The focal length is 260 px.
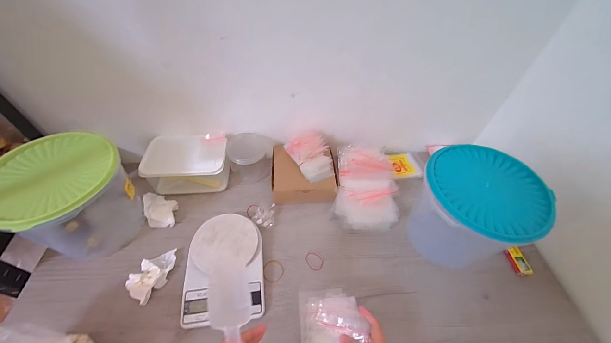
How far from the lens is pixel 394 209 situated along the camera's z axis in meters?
0.589

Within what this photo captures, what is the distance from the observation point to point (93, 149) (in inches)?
19.50

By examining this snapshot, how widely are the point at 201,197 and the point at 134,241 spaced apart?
169 mm

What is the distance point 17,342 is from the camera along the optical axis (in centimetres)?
34.5

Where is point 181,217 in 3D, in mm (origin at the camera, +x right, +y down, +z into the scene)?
(-295, 108, 612)

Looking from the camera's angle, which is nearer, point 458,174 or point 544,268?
point 458,174

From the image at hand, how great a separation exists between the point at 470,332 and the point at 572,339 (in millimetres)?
187

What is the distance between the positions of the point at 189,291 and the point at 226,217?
157 mm

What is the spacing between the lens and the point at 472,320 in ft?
1.680

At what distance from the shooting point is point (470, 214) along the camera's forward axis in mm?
427

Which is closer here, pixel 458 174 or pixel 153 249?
pixel 458 174

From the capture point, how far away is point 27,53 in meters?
0.542

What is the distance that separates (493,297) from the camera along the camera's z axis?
53.1 centimetres

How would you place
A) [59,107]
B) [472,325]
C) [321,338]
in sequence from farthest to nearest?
[59,107]
[472,325]
[321,338]

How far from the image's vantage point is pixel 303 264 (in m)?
0.555

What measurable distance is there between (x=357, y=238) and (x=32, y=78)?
31.43 inches

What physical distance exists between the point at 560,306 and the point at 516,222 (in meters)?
0.275

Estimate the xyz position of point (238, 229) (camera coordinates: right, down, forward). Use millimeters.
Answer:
(-146, 127, 558)

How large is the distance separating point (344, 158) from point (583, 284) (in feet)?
1.848

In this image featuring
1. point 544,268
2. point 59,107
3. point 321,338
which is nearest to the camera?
point 321,338

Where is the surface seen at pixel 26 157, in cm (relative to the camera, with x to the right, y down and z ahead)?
(-52.7, -2.6, 48.7)

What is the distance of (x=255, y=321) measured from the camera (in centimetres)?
47.4

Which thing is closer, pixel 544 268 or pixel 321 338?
pixel 321 338
